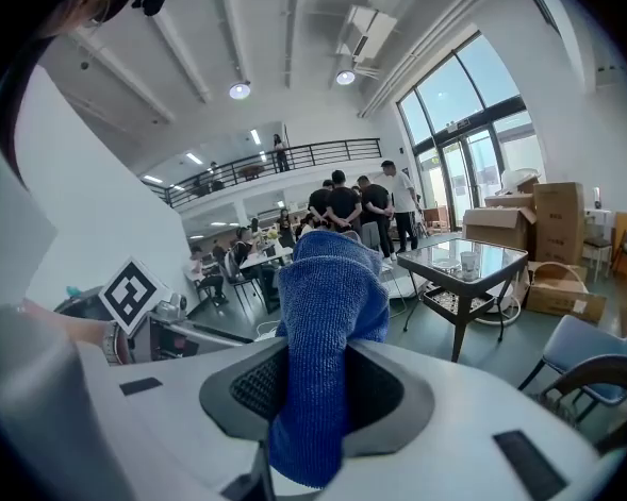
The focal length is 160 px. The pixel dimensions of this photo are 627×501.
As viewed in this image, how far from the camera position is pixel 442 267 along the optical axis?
0.669 m

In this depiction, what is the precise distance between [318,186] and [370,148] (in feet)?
8.034

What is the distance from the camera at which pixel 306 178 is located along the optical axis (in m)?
4.667

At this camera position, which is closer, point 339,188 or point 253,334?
point 253,334

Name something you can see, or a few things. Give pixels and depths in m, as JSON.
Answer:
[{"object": "group", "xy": [351, 209], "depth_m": 2.167}, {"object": "railed mezzanine", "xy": [299, 153], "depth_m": 4.861}]

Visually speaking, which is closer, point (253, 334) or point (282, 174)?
point (253, 334)

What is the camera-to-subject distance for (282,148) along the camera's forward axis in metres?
4.607

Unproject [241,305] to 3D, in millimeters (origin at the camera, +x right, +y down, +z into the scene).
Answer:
(-1285, 968, 2627)

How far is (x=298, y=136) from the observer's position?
488.8 centimetres

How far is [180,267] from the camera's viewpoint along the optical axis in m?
2.579

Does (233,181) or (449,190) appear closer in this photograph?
(449,190)

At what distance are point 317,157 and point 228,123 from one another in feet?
11.039

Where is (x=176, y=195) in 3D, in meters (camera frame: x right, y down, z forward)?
(-4.925, -2.024, 4.662)

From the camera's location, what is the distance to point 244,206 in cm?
493.7

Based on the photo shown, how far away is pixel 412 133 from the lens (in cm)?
392.7

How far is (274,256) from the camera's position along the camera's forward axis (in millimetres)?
1963

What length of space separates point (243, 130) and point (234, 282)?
5272 mm

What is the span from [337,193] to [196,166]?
7407 mm
